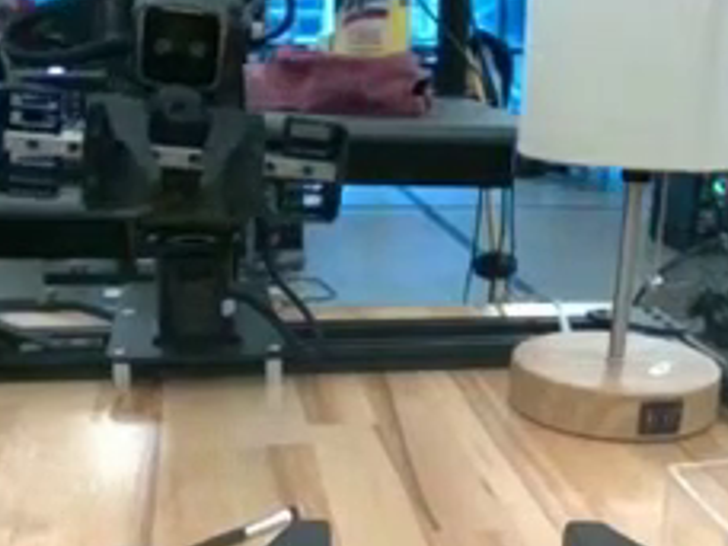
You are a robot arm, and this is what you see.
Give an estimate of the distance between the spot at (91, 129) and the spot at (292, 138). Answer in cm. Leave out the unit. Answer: 10.7
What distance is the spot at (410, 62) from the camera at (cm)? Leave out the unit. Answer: 117.6
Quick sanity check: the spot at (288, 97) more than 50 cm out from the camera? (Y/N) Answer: Y
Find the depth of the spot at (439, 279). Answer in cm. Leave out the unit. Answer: 365.7
